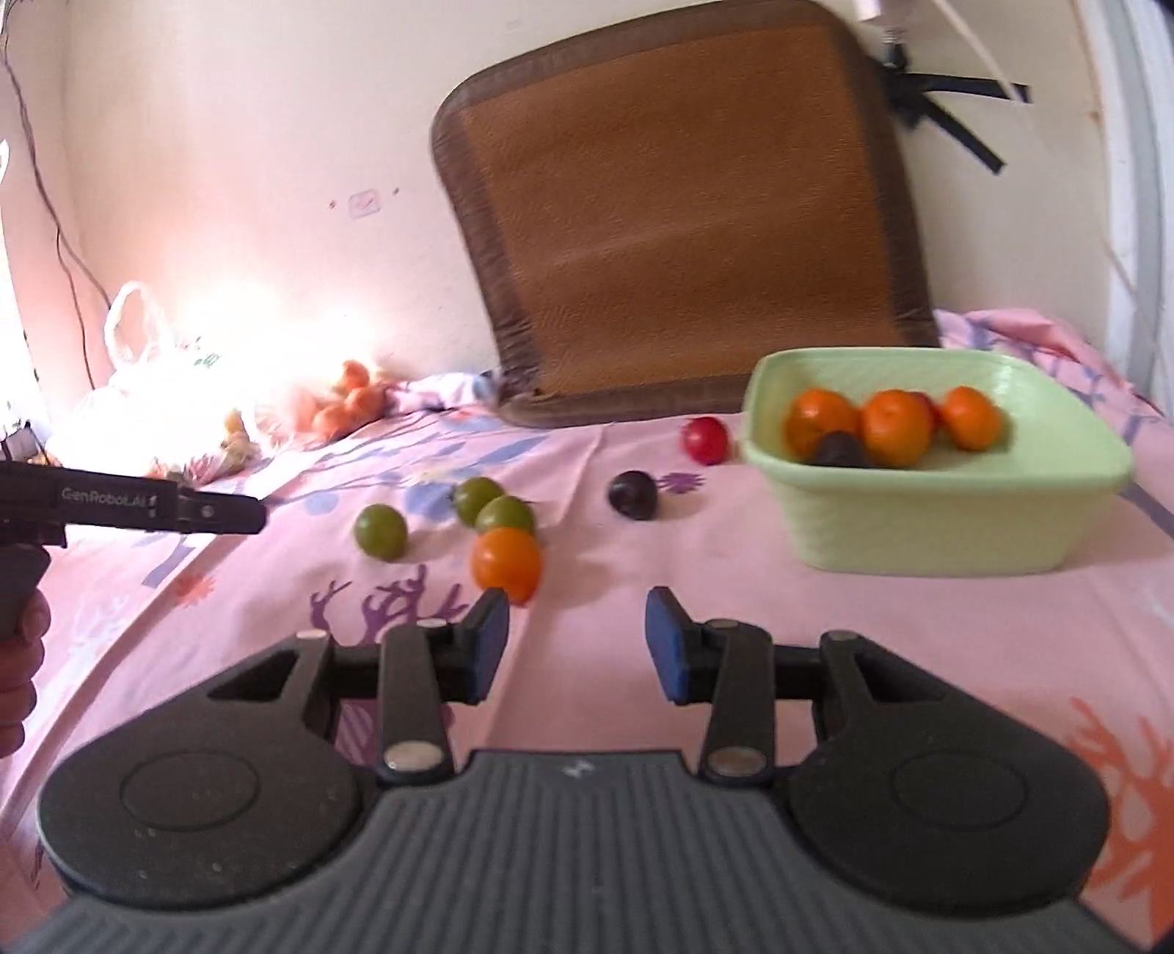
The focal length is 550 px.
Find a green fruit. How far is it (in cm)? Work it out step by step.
Pixel: (381, 528)
Endpoints: (373, 557), (390, 506)
Size in the image = √((390 - 373)² + (557 - 506)²) = 54 px
Real size ≈ 2.7 cm
Depth = focal length × real size / size in the image = 550 × 2.7 / 54 = 27.5 cm
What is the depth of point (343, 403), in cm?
49.8
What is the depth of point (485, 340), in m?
0.501
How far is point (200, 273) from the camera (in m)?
0.522
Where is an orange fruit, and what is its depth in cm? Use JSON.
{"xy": [894, 419], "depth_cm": 23.6}
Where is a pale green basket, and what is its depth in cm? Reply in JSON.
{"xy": [1012, 508], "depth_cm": 14.3}
